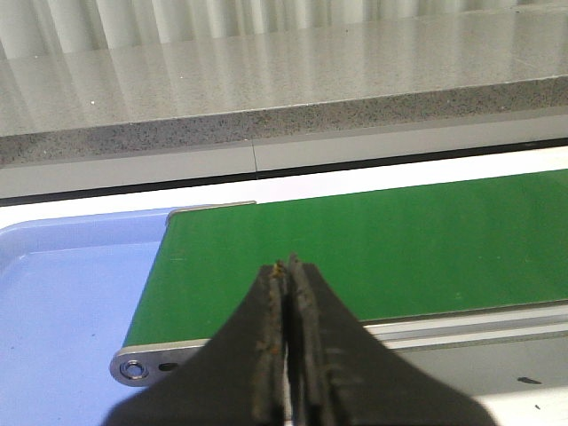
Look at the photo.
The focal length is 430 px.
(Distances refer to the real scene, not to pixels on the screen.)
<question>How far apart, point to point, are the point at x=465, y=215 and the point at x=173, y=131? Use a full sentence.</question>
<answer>In the real scene, the point at x=465, y=215 and the point at x=173, y=131 are separated by 35.6 centimetres, point to point.</answer>
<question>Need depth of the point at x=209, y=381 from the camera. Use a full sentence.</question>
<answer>From the lens, the point at x=209, y=381 is about 6.6 centimetres away.</answer>
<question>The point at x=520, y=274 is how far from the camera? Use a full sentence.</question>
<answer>The point at x=520, y=274 lies at roughly 26.7 centimetres from the camera.</answer>
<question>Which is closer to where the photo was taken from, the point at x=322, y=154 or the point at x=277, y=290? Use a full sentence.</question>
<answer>Of the point at x=322, y=154 and the point at x=277, y=290, the shallower in depth is the point at x=277, y=290.</answer>
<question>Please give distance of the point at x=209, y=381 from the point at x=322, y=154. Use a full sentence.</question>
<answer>The estimated distance from the point at x=322, y=154 to the point at x=209, y=381 is 51.3 centimetres.</answer>
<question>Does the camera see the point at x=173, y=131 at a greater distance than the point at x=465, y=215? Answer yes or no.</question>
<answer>Yes.</answer>
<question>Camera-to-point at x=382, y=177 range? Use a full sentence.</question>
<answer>Measured from the camera, the point at x=382, y=177 is 52.9 centimetres away.</answer>
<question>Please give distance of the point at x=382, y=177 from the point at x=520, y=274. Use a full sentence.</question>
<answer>The point at x=382, y=177 and the point at x=520, y=274 are 27.2 centimetres apart.</answer>
